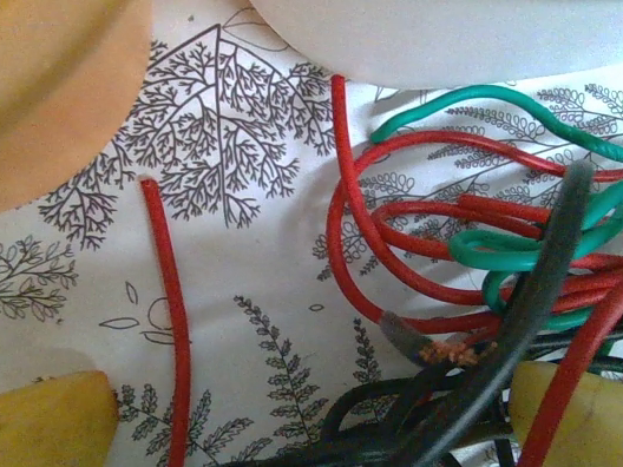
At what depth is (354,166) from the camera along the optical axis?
0.11 m

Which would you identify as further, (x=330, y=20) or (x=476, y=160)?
(x=476, y=160)

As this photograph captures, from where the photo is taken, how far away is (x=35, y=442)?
0.07 m

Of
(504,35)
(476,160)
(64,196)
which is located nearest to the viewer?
(504,35)

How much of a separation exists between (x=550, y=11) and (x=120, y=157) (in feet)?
0.28

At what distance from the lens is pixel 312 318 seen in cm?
10.6

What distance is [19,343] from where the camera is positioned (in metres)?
0.09

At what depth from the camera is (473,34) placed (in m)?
0.07

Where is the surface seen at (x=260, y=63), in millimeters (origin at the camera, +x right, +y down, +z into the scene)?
(-12, -41, 108)

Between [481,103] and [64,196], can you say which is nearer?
[64,196]

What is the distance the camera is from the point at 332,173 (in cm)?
11.0

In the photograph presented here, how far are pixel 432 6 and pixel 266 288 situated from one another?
6.6cm

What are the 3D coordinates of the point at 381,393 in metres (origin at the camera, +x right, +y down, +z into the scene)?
(0.016, 0.036, 0.105)

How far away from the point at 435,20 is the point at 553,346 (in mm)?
75

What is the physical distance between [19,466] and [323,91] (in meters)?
0.09

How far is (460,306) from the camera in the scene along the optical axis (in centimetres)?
11.5

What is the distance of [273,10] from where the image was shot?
0.296 feet

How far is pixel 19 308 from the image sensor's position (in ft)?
0.30

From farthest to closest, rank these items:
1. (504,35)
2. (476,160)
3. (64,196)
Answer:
1. (476,160)
2. (64,196)
3. (504,35)

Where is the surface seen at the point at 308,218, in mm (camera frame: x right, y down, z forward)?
(-1, -3, 108)

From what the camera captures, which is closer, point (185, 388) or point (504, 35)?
point (504, 35)

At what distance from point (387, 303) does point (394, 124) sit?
4.3 cm

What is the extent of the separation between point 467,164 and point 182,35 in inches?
3.03
